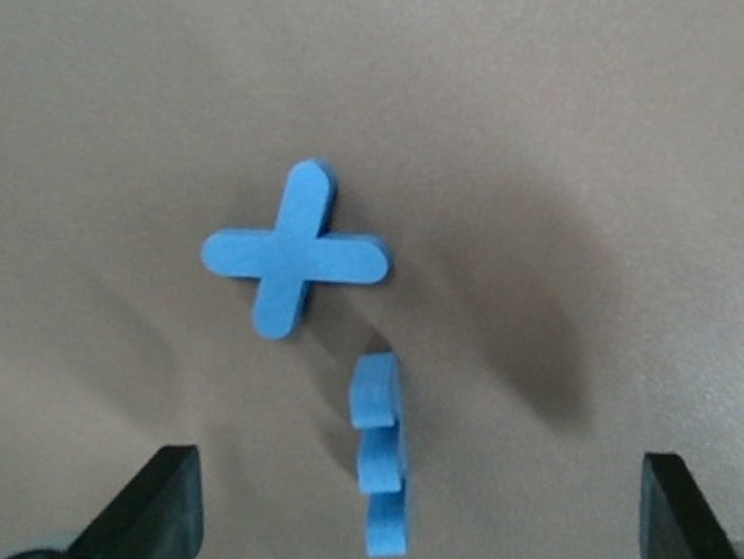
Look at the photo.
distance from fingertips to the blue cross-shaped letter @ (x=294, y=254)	5.9 cm
